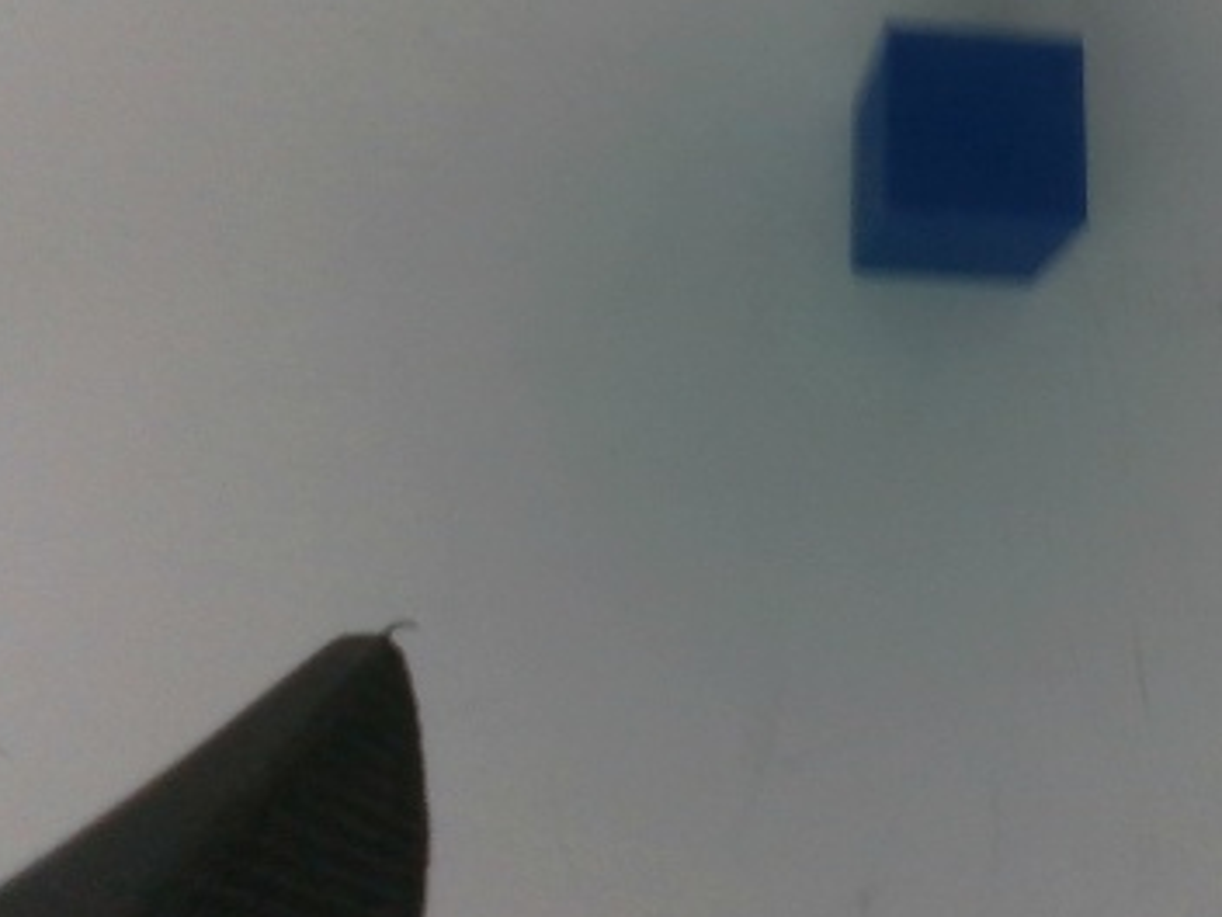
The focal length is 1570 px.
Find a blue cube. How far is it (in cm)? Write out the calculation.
Location: (973, 147)
Edge pixels: (964, 276), (978, 30)
Span in pixels = sqrt((978 - 964)^2 + (276 - 30)^2) = 246 px
Physical span ≈ 6.3 cm
Distance = focal length * physical span / span in pixels = 1570 * 6.3 / 246 = 40.2 cm
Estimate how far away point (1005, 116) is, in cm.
38.8
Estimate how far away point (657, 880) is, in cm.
37.5
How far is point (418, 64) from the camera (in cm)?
41.9
